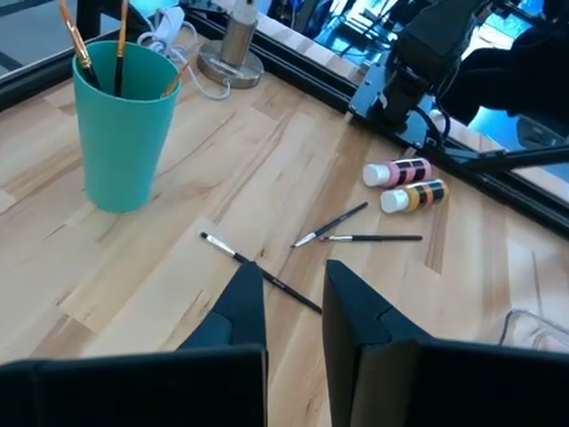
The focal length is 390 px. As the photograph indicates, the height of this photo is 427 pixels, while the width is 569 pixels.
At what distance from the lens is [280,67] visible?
606mm

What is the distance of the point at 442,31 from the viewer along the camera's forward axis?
1.654 ft

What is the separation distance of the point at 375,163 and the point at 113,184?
1.195 ft

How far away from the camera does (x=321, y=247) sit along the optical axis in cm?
41.3

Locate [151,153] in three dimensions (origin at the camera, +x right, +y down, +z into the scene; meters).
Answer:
(-0.108, -0.048, 0.304)

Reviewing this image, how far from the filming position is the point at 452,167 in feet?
1.987

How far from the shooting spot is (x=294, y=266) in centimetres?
38.3

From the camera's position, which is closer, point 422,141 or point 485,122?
point 422,141

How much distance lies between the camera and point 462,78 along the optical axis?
2.052 m

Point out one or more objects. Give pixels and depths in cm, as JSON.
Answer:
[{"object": "loose brush", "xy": [282, 287], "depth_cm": 35.8}]

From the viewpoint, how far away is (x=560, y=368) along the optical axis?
41 millimetres

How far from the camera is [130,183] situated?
0.319 meters

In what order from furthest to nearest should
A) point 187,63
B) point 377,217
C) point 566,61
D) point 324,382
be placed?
point 566,61
point 187,63
point 377,217
point 324,382

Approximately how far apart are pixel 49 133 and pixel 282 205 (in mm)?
255

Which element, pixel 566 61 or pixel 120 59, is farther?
pixel 566 61

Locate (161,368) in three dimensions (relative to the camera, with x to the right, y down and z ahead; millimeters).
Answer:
(-12, 15, 37)

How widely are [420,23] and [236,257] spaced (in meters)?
0.393

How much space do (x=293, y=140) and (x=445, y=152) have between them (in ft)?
0.800
